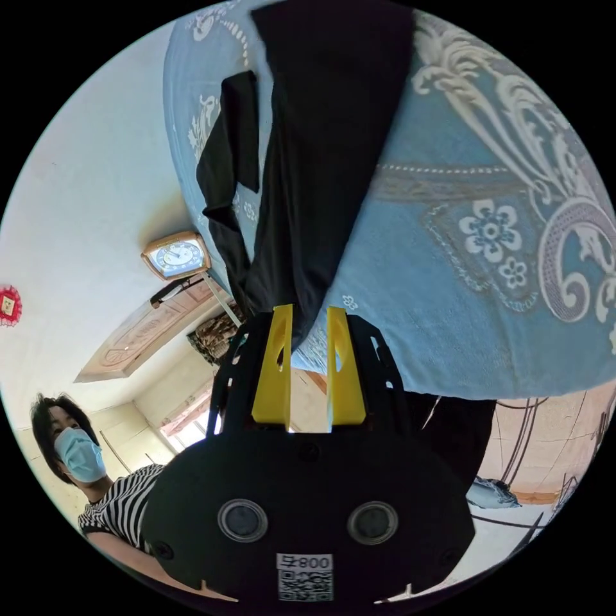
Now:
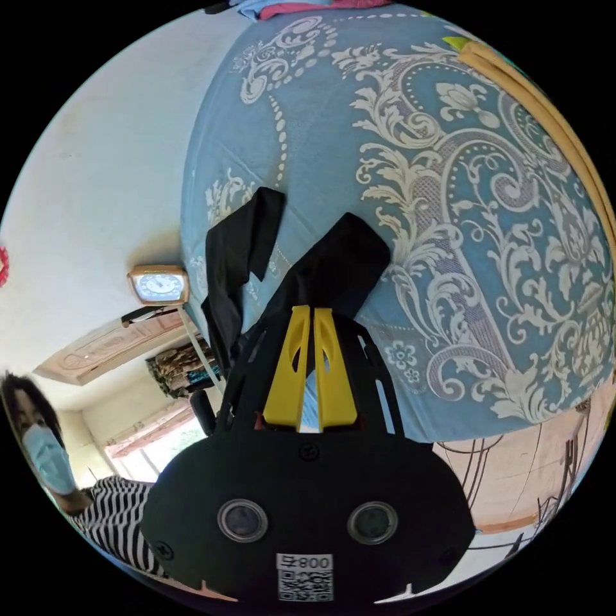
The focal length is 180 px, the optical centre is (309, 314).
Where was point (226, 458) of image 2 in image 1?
on the gripper
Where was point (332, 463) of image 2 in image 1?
on the gripper
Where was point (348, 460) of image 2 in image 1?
on the gripper
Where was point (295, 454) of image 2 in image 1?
on the gripper
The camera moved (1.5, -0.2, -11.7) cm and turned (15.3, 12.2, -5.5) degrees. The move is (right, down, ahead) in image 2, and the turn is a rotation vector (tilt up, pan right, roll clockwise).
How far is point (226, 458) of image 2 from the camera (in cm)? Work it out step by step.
In image 1: it moves with the camera, so can't triangulate
Depth by eye ≈ 4.0 cm
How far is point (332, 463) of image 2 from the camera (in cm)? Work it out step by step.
In image 1: it moves with the camera, so can't triangulate
Depth by eye ≈ 4.1 cm
